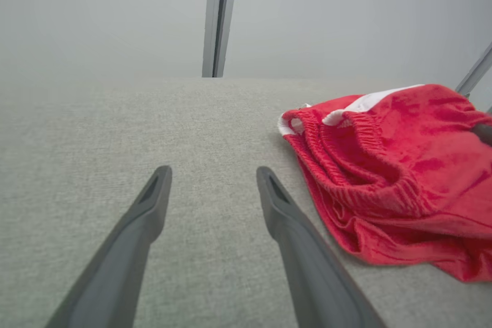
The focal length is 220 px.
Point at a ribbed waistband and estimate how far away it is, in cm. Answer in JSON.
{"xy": [367, 150], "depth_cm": 15.4}
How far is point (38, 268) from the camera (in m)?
0.11
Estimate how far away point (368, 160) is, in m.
0.15
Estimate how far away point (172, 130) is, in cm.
20.1
